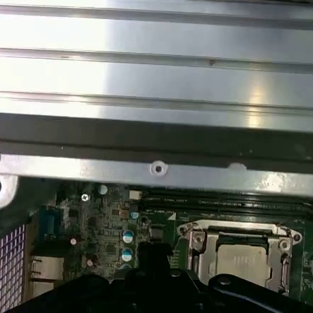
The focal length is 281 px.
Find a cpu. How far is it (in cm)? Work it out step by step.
Location: (240, 259)
Edge pixels: (217, 254), (270, 268)
Size in the image = √((270 - 217)² + (268 - 254)²) = 55 px
Real size ≈ 4.5 cm
Depth = focal length · real size / size in the image = 281 · 4.5 / 55 = 23.0 cm
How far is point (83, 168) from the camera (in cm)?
8.2
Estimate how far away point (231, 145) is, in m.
0.081
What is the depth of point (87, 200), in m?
0.236
